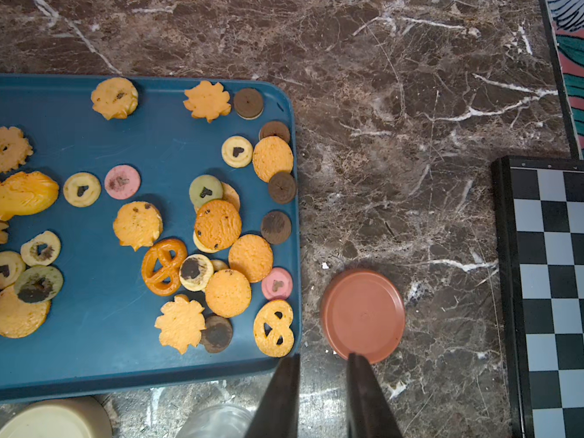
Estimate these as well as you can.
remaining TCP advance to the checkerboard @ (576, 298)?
About 168 millimeters
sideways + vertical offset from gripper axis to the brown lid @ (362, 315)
38 millimeters right; 126 millimeters down
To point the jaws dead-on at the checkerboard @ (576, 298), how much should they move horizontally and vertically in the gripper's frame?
261 millimeters right; 126 millimeters down
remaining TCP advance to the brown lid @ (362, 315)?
About 144 millimeters
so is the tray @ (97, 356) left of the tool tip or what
Yep
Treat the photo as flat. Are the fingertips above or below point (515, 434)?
Above
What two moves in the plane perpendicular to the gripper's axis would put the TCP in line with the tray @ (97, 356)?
200 millimeters left; 140 millimeters down
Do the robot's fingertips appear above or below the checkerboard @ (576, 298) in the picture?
Below
